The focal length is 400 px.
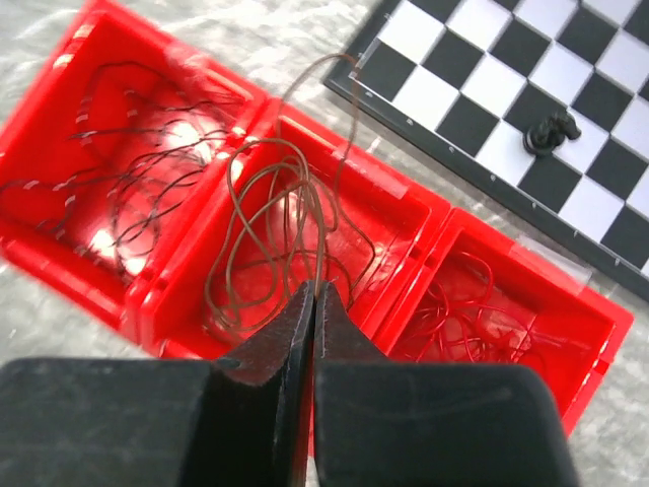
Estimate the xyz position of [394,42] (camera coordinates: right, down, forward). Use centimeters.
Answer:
(4.5, -14.4, 28.7)

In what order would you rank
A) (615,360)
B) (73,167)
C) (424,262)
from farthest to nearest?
(615,360), (73,167), (424,262)

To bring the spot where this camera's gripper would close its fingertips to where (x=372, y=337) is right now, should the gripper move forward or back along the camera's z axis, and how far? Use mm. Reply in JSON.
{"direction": "forward", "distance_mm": 70}

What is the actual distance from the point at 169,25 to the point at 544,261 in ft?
1.034

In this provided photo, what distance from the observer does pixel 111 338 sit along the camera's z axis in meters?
0.294

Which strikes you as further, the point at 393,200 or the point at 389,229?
the point at 389,229

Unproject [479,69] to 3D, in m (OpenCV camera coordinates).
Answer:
(0.106, -0.124, 0.286)

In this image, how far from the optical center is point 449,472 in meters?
0.028

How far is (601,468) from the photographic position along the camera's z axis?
292 mm

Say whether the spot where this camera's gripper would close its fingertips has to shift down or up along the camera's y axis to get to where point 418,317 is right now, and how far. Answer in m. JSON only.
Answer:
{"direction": "down", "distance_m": 0.036}

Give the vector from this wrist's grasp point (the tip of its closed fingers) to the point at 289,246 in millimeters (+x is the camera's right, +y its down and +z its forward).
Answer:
(-26, -15, 144)

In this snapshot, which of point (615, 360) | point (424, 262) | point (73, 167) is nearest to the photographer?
point (424, 262)

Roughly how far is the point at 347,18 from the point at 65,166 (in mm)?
232

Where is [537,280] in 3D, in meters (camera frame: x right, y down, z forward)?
(0.118, 0.022, 0.228)

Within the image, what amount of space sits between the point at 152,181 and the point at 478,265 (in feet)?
0.791

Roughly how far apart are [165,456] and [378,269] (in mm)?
267

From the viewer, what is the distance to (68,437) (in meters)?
0.030

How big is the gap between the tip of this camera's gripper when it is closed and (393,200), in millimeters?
95

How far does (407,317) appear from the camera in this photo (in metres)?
0.218

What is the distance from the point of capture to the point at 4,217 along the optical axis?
24.4cm

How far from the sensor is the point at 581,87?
0.938 ft

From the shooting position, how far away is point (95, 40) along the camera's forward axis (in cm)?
23.3

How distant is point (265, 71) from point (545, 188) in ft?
0.738

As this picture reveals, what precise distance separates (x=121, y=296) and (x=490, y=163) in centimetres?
27.0

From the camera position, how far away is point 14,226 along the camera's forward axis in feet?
0.837

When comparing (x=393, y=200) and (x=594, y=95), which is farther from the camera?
(x=594, y=95)

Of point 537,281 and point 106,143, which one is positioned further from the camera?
point 106,143
